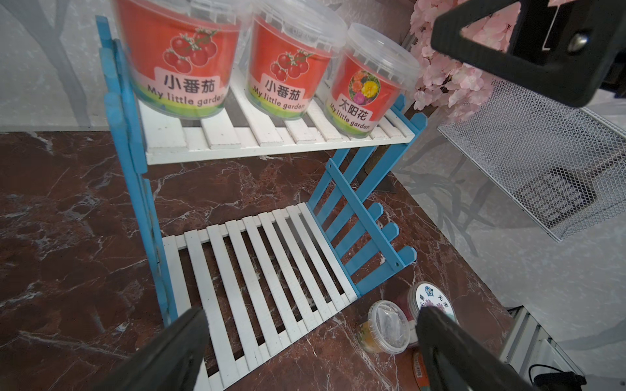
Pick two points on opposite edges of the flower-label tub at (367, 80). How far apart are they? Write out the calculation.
Actual size: about 5.6 cm
Edges: (336, 74), (399, 94)
Size in the image = sqrt((399 - 336)^2 + (94 - 74)^2) = 66 px
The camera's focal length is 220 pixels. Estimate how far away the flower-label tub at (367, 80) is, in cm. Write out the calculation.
Depth = focal length * actual size / size in the image = 220 * 5.6 / 66 = 18.7 cm
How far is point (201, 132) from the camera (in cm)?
13.7
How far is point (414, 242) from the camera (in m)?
0.582
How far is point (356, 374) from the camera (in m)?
0.340
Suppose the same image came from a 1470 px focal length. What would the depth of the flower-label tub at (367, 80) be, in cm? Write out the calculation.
Depth = focal length * actual size / size in the image = 1470 * 5.6 / 66 = 124.7 cm
